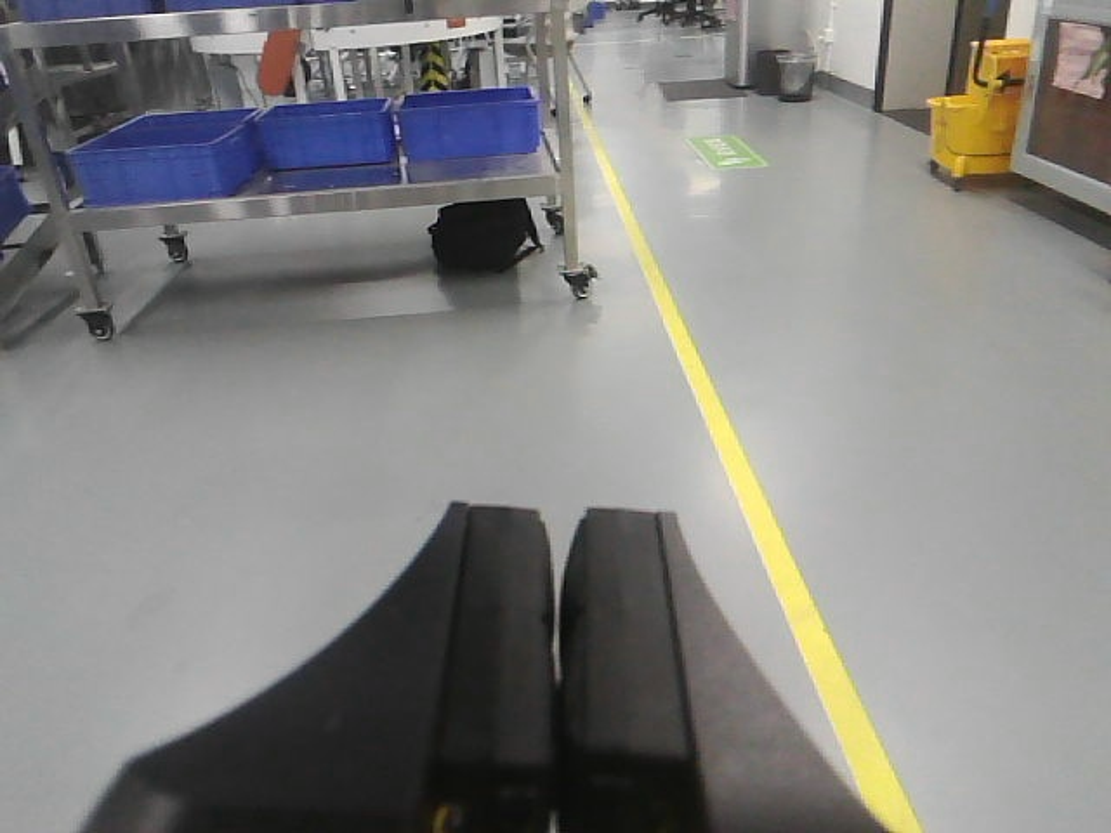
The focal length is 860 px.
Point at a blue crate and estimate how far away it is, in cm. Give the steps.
Pixel: (164, 157)
Endpoints: (72, 164), (259, 150)
Size in pixels = sqrt((259 - 72)^2 + (164 - 150)^2) = 188 px
True size ≈ 50.9 cm
Distance from the camera = focal length * true size / size in pixels = 860 * 50.9 / 188 = 232.8 cm
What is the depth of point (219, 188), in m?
2.365
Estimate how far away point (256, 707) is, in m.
0.080
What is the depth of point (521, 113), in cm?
262.4
